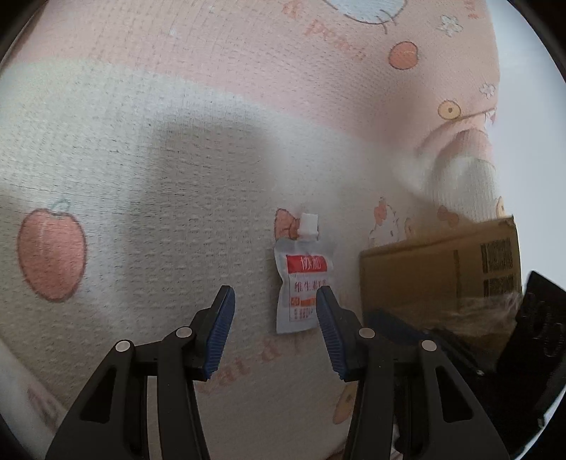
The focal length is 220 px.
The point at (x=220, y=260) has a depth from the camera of 0.147m.
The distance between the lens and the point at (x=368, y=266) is 0.245m.
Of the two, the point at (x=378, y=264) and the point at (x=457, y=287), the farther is the point at (x=378, y=264).
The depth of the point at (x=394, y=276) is 0.216m.
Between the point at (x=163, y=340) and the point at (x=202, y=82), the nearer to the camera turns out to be the point at (x=163, y=340).
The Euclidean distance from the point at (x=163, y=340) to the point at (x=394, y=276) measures 0.228m.
